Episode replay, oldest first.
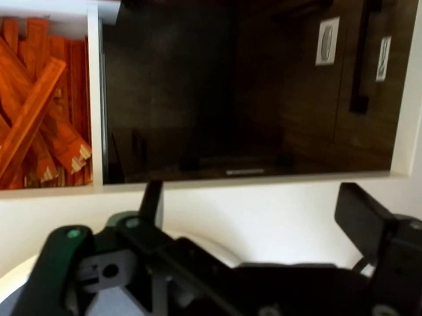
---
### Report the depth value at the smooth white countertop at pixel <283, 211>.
482 mm

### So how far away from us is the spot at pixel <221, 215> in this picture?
452 mm

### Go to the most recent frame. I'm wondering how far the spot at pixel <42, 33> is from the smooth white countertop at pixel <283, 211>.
426 mm

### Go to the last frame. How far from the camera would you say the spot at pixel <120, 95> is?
1196 mm

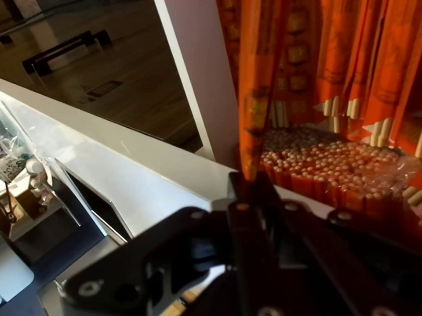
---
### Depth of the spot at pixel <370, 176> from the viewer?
264 mm

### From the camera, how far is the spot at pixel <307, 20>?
260 mm

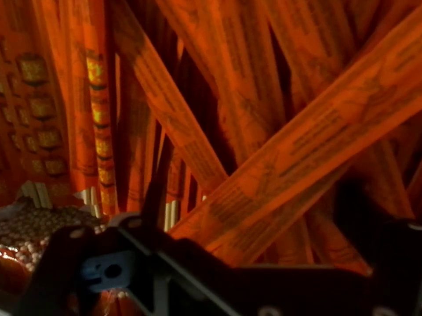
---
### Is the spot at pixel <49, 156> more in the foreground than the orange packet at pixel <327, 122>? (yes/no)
no

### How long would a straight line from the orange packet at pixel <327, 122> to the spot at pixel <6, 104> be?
228 mm

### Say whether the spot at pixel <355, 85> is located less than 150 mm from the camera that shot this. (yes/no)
yes

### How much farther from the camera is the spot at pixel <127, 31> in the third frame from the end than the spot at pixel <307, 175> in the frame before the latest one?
873 mm

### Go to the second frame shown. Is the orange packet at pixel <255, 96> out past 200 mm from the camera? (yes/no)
no

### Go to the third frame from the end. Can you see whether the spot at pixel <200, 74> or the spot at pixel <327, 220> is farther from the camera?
the spot at pixel <200, 74>

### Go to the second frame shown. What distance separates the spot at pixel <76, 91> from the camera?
620 mm

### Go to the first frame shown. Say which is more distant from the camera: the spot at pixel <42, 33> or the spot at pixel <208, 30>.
the spot at pixel <208, 30>

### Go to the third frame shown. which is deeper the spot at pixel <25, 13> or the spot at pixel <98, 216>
the spot at pixel <98, 216>

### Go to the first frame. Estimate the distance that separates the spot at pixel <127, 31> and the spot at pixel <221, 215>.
951 mm

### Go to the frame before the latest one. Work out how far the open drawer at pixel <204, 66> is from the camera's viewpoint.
297 mm

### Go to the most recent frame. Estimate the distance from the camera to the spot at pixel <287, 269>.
97 mm

